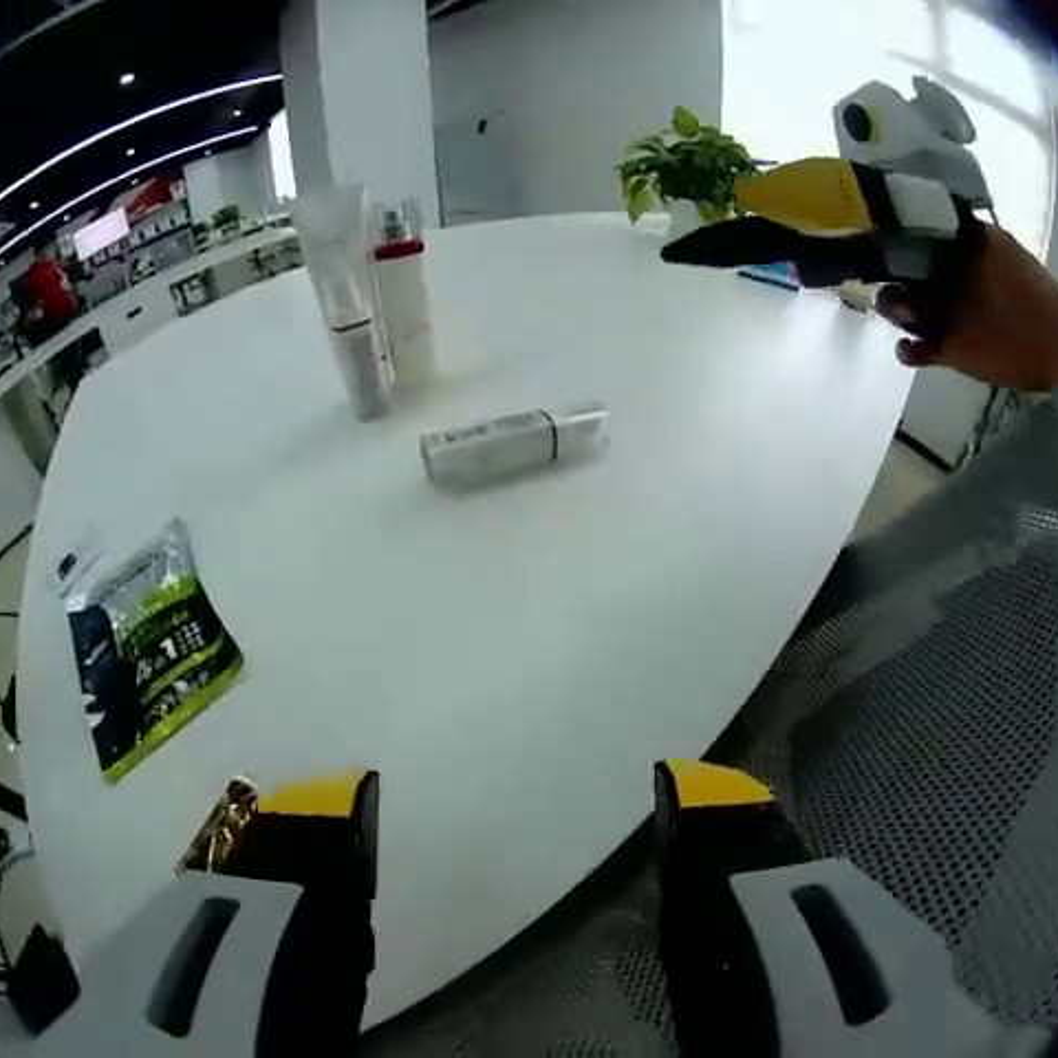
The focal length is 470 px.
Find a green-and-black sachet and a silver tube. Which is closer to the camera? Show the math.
Green-and-black sachet: at (153, 644), depth ~ 20.6 cm
Silver tube: at (514, 446), depth ~ 27.8 cm
Comparison: 20.6 < 27.8
Answer: green-and-black sachet
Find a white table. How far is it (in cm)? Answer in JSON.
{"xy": [510, 664], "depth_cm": 20.3}
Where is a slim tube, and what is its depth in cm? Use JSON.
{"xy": [362, 364], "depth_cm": 31.3}
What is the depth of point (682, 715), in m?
0.183
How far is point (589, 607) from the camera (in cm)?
22.2
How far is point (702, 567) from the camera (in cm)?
23.6
